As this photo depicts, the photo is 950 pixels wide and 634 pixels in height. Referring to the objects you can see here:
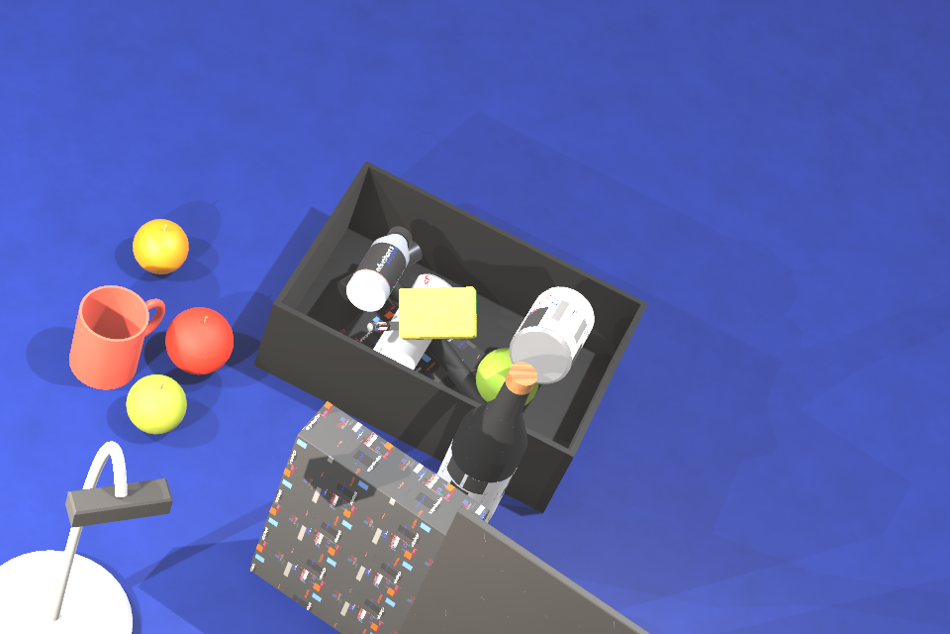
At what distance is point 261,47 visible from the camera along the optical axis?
2.866m

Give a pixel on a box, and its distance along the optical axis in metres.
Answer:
(354,526), 2.230 metres

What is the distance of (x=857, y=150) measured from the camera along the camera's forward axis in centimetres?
305.1

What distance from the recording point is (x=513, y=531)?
251.0 centimetres

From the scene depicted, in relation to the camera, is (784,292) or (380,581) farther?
(784,292)

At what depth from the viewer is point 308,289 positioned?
8.656 ft

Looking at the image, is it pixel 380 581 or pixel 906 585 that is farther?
pixel 906 585

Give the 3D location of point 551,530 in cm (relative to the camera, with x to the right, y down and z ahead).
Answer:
(8.9, 24.7, 252.5)

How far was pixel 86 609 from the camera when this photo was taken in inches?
89.97

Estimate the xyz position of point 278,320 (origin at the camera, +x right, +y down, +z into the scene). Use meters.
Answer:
(-0.223, 0.004, 2.479)

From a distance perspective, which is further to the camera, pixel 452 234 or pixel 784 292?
pixel 784 292

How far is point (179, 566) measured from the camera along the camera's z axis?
2.367 metres

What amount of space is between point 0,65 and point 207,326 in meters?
0.500

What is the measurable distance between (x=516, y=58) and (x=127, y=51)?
0.534 meters

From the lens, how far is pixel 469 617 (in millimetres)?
2067

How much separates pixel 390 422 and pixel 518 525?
0.190 meters

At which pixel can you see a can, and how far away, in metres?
[553,333], 2.463 metres

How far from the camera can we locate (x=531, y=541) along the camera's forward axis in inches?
98.76

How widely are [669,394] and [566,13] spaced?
2.124 ft
